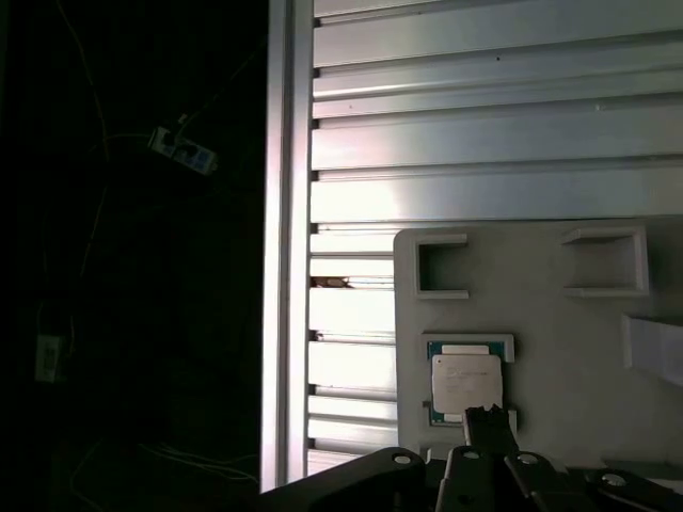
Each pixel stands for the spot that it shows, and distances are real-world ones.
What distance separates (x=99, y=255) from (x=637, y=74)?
5.315ft

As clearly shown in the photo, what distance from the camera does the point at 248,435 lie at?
127.4cm

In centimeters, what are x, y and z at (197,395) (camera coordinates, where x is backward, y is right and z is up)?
(-133.8, -44.9, -41.6)

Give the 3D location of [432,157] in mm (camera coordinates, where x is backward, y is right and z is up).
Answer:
(-293, 65, 74)

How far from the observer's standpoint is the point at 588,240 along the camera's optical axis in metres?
0.246

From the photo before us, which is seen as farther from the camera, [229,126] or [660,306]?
[229,126]

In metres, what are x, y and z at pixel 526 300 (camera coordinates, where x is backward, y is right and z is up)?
(-0.264, 0.117, -0.023)

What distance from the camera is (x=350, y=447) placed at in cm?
30.0

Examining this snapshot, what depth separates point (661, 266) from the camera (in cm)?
24.3

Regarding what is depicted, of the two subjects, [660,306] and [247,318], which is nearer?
[660,306]

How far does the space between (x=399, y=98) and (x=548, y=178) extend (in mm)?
115

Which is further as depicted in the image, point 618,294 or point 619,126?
point 619,126

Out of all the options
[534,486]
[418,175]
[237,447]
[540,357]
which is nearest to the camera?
[534,486]

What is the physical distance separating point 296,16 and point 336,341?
9.88 inches

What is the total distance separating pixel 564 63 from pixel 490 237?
12.2cm

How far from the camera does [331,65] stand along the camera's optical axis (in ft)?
1.047

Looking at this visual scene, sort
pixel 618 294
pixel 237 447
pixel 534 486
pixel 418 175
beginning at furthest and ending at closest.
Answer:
pixel 237 447, pixel 418 175, pixel 618 294, pixel 534 486

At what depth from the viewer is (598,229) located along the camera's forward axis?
237mm

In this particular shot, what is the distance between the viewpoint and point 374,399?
296 mm

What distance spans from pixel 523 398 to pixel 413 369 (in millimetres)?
69

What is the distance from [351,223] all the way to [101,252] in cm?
146.1

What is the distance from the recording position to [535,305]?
0.861 ft

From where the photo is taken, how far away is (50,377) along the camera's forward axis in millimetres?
1483
